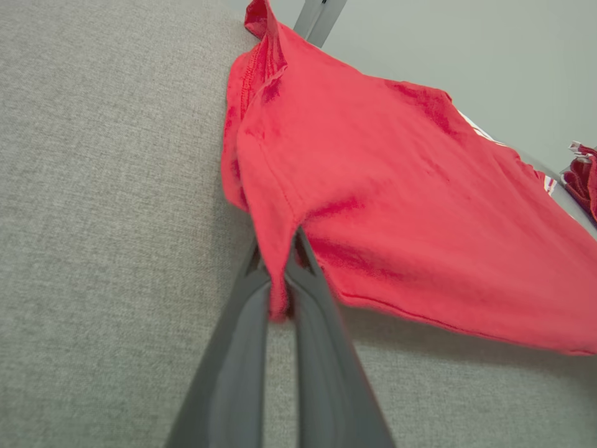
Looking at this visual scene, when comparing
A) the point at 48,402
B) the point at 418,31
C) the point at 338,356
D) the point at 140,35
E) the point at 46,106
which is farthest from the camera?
the point at 418,31

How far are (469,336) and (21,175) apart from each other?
24.7cm

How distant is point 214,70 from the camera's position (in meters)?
0.213

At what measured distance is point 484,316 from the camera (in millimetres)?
178

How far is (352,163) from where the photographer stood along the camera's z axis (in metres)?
0.209

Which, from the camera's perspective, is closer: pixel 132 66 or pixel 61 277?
pixel 61 277

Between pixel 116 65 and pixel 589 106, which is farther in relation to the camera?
pixel 589 106

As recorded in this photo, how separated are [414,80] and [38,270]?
2.750 ft

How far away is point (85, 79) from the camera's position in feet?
0.502

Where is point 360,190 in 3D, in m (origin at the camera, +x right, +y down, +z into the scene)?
(0.038, -0.021, 0.190)

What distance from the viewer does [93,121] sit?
0.462 ft

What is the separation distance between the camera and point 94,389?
0.313ft

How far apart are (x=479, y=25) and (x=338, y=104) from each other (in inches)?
25.08

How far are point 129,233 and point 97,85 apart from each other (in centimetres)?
9.5

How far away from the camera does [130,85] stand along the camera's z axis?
0.543 feet

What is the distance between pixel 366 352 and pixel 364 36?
2.306 ft

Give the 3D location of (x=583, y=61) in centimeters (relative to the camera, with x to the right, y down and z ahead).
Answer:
(69.7, -39.8, 75.3)

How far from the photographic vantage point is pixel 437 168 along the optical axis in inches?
11.25

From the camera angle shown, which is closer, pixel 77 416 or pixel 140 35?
pixel 77 416

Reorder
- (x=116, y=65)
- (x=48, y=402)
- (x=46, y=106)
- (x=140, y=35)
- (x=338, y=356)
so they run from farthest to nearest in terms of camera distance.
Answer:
(x=140, y=35) > (x=116, y=65) > (x=46, y=106) > (x=48, y=402) > (x=338, y=356)

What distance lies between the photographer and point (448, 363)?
0.174 m

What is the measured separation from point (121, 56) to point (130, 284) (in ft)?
0.496

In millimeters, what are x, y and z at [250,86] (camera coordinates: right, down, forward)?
(-34, -96, 207)
